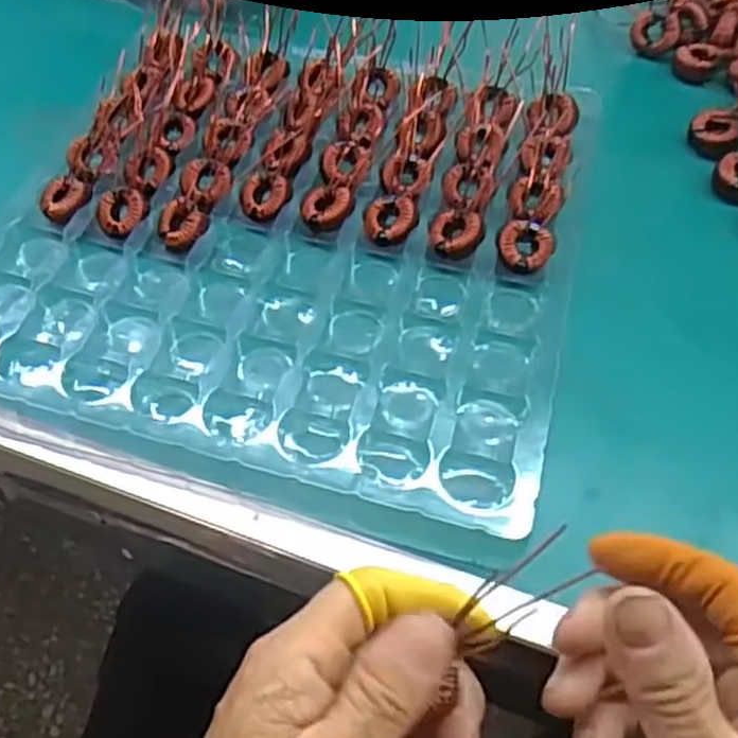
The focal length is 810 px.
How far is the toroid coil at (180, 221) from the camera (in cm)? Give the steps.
Edges: (199, 203), (164, 246)
True span ≈ 2.9 cm
Apparent span = √((199 - 164)² + (246 - 203)²) = 55 px
Distance from the camera = focal length · true span / apparent span = 810 · 2.9 / 55 = 42.7 cm
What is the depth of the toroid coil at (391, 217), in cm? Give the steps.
Edges: (363, 220), (418, 220)
True span ≈ 2.9 cm
Apparent span = 418 - 363 = 55 px
Distance from the camera = focal length · true span / apparent span = 810 · 2.9 / 55 = 42.7 cm
